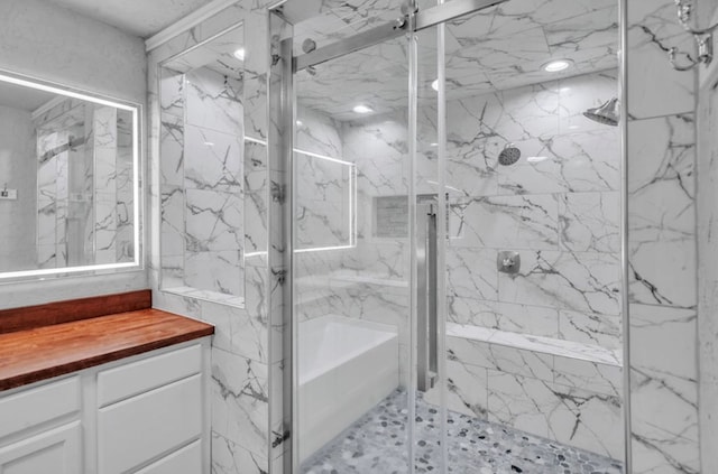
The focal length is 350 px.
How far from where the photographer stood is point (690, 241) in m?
0.87

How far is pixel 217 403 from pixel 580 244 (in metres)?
2.60

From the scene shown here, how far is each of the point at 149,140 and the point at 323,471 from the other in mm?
2208

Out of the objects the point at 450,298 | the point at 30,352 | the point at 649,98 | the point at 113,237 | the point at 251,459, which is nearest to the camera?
the point at 649,98

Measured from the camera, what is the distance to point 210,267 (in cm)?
262

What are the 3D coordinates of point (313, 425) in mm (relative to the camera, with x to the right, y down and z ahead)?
(-222, 919, 1723)

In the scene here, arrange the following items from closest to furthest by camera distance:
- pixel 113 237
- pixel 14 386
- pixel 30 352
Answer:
pixel 14 386
pixel 30 352
pixel 113 237

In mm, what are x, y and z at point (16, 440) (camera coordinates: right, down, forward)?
(-1222, 728, 1260)

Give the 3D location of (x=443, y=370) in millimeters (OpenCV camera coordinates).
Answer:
(340, 536, 1419)

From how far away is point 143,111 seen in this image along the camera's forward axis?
2.28m

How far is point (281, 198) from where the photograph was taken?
1.75 metres

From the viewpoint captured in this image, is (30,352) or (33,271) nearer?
(30,352)

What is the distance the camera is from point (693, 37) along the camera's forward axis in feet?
2.78

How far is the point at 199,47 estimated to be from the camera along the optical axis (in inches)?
80.4

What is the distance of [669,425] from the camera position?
2.95ft

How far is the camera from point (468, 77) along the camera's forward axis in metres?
2.66

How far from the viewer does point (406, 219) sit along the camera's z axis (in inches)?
56.1

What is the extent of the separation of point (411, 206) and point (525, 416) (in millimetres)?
1845

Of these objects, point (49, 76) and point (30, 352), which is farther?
point (49, 76)

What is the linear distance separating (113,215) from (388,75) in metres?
1.84

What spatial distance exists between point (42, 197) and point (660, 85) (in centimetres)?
264

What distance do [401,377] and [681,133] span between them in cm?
121

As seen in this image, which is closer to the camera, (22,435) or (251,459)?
(22,435)
